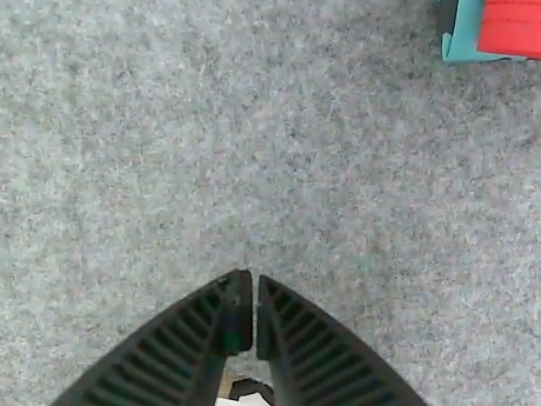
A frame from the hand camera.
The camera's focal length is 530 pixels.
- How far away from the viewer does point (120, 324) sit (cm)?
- 24.3 centimeters
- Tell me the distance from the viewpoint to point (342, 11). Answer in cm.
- 22.3 centimeters
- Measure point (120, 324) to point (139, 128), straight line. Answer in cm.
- 8.8 centimeters
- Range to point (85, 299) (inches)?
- 9.5 inches
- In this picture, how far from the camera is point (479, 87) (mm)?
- 228 millimeters
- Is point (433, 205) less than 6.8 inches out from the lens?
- no
